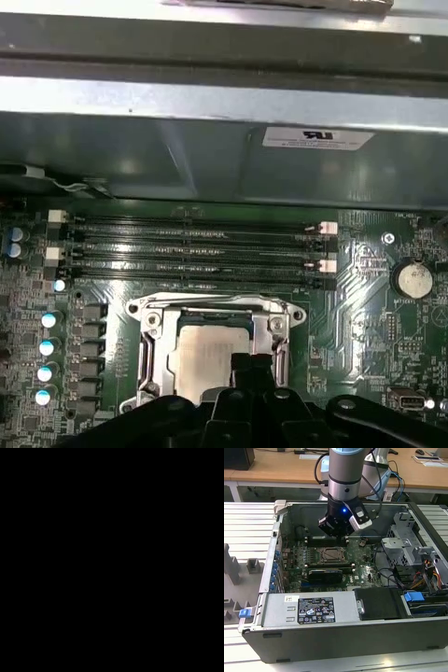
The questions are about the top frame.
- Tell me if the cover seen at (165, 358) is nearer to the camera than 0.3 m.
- yes
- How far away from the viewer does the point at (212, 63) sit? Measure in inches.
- 2.7 in
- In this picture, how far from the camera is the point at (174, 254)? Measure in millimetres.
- 212 mm
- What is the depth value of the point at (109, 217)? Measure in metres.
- 0.214 m
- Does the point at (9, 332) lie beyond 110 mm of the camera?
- yes
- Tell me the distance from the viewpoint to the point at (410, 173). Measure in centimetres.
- 13.9 cm
